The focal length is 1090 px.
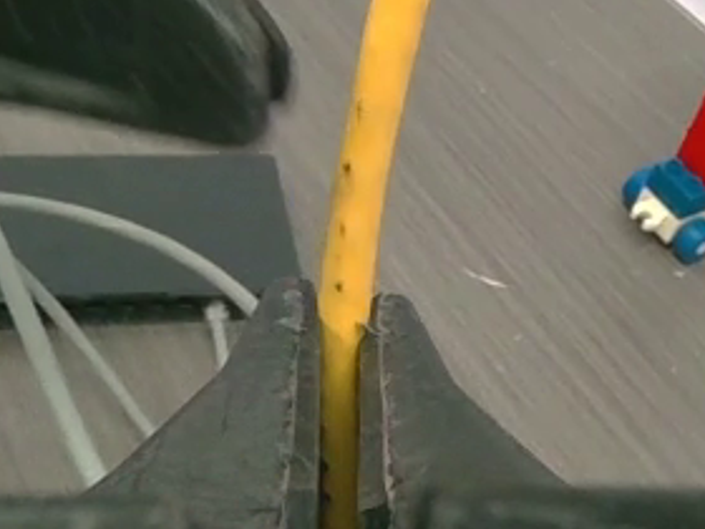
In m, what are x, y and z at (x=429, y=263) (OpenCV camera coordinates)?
(0.043, -0.002, 0.614)

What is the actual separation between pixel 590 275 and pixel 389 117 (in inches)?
20.95

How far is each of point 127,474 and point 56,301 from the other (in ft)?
1.50

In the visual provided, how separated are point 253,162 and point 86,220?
0.11m

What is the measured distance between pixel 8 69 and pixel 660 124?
68.2 cm

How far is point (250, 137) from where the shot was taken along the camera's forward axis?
0.336ft

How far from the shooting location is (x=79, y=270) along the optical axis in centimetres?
53.6

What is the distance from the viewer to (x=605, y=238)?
654 mm

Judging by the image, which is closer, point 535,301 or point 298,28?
point 535,301

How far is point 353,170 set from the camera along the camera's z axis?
118 millimetres

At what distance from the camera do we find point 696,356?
60.3 centimetres

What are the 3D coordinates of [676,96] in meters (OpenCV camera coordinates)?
(0.232, -0.121, 0.771)

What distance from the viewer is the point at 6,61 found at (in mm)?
114

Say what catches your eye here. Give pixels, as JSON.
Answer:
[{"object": "yellow cable", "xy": [371, 122]}]

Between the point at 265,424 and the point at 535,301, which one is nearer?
the point at 265,424

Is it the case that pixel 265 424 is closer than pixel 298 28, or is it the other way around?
pixel 265 424

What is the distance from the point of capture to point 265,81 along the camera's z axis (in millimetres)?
100

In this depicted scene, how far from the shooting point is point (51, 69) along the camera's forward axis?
11.1 centimetres
